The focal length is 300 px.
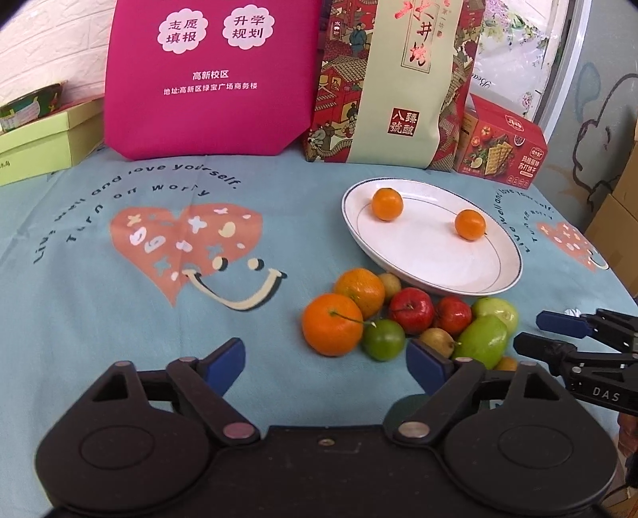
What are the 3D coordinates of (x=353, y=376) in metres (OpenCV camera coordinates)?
(0.017, 0.066, 0.181)

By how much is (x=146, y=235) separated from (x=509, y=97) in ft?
2.533

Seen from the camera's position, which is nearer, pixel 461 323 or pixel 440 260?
pixel 461 323

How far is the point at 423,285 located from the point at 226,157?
1.015 feet

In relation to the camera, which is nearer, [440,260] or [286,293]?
[286,293]

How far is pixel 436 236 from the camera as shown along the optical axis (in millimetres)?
317

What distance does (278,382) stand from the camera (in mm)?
167

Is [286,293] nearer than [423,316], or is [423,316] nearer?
[423,316]

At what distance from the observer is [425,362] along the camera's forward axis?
0.375 feet

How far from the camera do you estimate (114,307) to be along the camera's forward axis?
0.175 metres

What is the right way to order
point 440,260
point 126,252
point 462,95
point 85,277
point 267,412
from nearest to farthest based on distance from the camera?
point 267,412, point 85,277, point 126,252, point 440,260, point 462,95

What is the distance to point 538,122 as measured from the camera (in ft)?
1.913

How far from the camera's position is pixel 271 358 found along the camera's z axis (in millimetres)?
178

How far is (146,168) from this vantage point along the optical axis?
1.035 ft

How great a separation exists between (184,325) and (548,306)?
354 mm

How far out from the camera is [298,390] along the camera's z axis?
0.166 metres

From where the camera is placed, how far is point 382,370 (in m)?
0.188

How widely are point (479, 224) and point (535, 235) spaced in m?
0.179

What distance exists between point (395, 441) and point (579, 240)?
1.976 ft

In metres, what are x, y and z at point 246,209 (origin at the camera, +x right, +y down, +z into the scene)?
(-0.081, -0.064, 0.289)

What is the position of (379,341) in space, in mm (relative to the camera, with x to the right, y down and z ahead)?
(34, 44, 187)

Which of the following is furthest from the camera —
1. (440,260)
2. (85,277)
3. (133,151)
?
(133,151)

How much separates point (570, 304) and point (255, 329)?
34.9 cm
